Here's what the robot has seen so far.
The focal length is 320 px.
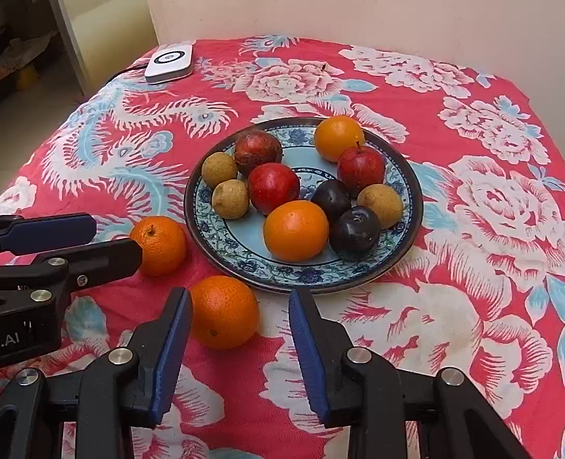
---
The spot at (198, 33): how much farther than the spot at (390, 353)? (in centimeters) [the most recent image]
27 centimeters behind.

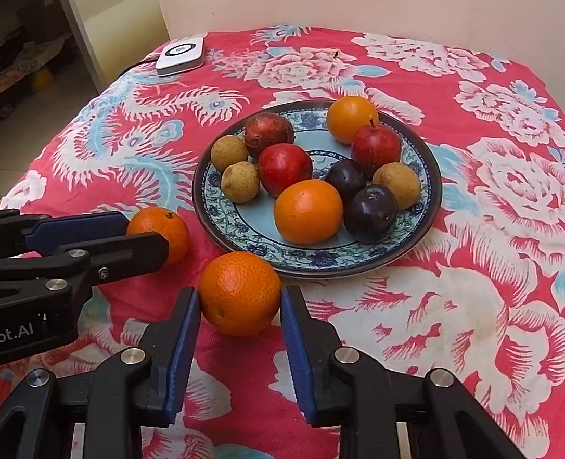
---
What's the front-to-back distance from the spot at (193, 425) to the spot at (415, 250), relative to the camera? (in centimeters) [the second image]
I'd say 4 centimeters.

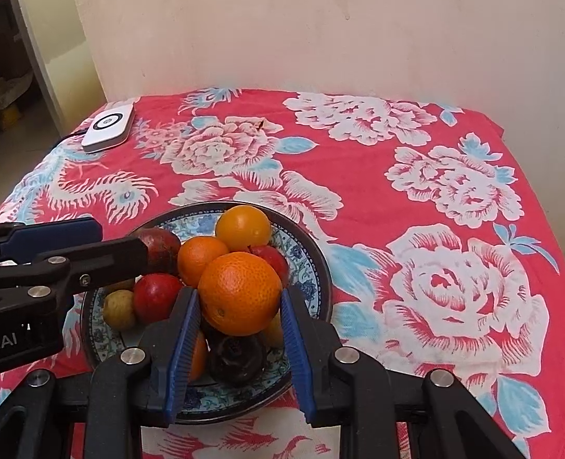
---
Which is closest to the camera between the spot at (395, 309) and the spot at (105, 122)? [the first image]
Pretty sure it's the spot at (395, 309).

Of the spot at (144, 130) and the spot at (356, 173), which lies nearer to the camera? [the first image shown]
The spot at (356, 173) is closer to the camera.

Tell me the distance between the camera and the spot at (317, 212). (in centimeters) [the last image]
I'd estimate 23 centimeters.

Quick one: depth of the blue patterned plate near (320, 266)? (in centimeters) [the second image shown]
Looks like 15 centimeters.

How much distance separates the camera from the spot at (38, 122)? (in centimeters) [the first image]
148 centimeters.

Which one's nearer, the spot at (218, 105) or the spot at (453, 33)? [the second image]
I'd say the spot at (218, 105).

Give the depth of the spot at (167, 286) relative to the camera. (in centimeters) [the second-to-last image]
The spot at (167, 286) sits about 16 centimeters away.

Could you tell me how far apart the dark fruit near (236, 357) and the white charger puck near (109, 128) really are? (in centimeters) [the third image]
Around 32 centimeters.

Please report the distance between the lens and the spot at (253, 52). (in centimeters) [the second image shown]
The depth is 35 centimeters.

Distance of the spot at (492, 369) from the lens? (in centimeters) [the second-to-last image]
The camera is 12 centimeters from the spot at (492, 369).

